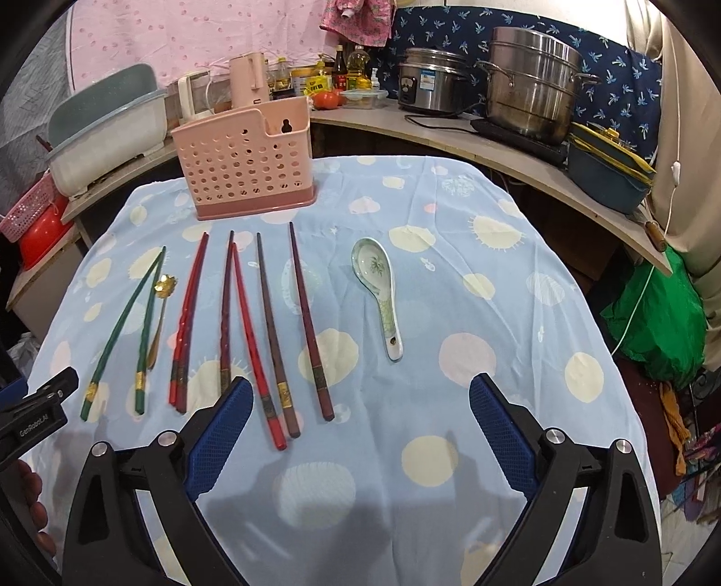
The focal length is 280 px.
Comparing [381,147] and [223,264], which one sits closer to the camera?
[223,264]

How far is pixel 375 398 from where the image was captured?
7.19 inches

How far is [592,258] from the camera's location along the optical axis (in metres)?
0.506

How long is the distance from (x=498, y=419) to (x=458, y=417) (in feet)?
0.307

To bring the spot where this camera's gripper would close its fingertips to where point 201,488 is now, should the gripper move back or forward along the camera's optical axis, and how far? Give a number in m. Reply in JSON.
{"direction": "back", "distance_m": 0.071}

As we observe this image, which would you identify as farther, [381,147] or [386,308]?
[381,147]

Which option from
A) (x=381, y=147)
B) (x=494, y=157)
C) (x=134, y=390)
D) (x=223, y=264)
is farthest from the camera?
(x=381, y=147)

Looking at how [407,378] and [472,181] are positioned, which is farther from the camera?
[472,181]

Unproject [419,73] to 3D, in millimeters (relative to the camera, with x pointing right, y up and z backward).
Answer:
(188, 758, -678)

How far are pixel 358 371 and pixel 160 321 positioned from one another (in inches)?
8.03

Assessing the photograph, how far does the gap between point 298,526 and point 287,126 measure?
42.7 centimetres

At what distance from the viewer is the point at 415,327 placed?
0.222 meters

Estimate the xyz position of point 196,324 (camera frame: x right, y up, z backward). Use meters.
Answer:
(-0.153, -0.020, -0.224)

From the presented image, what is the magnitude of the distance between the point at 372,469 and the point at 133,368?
0.225m

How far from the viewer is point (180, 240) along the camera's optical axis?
0.316 m

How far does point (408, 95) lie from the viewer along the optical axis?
2.501 feet

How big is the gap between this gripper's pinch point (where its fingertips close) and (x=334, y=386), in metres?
0.067

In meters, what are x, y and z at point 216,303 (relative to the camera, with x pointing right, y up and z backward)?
(-0.140, 0.000, -0.242)

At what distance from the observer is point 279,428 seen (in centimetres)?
16.5

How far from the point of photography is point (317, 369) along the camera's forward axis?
0.640 ft

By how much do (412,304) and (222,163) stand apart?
0.959ft

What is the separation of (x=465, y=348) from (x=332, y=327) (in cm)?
10.6

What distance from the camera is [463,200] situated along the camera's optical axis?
0.352 m

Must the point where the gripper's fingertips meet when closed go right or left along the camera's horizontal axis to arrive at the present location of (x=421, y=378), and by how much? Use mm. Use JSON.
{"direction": "right", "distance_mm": 41}

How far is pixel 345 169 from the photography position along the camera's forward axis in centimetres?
42.2

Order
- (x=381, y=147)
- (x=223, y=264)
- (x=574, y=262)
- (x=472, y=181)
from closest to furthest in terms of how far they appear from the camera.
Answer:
(x=223, y=264) → (x=472, y=181) → (x=574, y=262) → (x=381, y=147)

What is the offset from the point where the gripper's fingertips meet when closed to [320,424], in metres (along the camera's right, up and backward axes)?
(-0.029, -0.044, -0.042)
